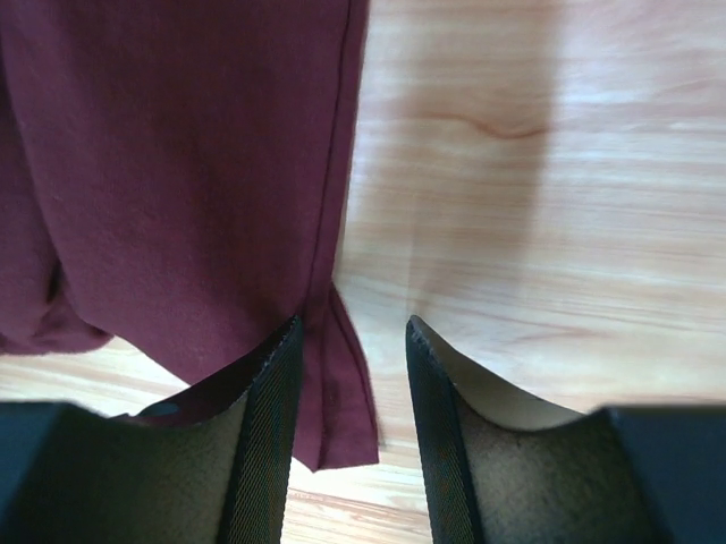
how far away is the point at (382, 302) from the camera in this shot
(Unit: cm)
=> 14.9 cm
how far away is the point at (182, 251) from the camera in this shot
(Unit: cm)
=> 13.4 cm
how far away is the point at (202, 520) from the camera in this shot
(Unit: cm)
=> 6.0 cm
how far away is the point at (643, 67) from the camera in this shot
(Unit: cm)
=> 9.8 cm
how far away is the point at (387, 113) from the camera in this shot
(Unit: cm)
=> 11.6 cm
